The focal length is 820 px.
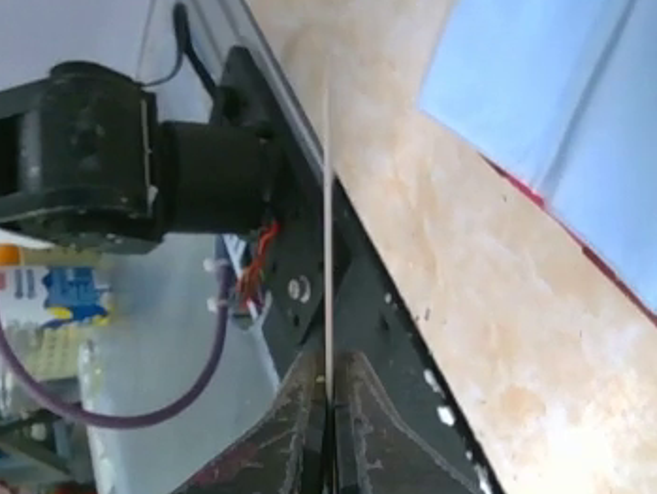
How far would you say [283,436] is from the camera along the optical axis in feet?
0.327

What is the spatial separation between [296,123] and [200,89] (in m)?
0.158

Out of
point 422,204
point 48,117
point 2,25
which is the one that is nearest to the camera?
point 422,204

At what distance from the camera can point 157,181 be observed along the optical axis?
0.425 metres

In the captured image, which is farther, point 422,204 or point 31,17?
point 31,17

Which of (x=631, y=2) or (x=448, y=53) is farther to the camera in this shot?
(x=448, y=53)

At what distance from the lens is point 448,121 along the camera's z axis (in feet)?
0.959

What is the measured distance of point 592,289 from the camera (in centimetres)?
26.1

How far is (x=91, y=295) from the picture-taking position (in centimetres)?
81.2

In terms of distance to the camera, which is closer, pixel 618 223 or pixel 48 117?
pixel 618 223

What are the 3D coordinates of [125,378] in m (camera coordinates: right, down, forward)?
(-0.195, 0.126, 0.790)

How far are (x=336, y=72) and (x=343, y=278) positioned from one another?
106mm

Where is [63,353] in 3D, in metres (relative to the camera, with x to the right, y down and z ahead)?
(-0.294, 0.118, 0.913)

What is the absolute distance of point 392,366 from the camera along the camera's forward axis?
367 millimetres

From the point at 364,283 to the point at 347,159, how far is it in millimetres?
65

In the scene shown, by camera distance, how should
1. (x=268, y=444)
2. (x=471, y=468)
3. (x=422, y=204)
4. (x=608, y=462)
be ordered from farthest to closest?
(x=422, y=204) > (x=471, y=468) > (x=608, y=462) > (x=268, y=444)

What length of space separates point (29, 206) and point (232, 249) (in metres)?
0.173

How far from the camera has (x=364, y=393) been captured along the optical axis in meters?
0.115

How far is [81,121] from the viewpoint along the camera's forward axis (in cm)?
39.4

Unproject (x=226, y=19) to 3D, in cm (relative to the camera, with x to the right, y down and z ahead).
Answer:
(-6.8, -15.4, 55.5)

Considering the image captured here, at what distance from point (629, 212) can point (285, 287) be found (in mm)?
246

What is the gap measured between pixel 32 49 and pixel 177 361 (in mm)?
296

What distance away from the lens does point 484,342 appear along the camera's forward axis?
31.0 centimetres
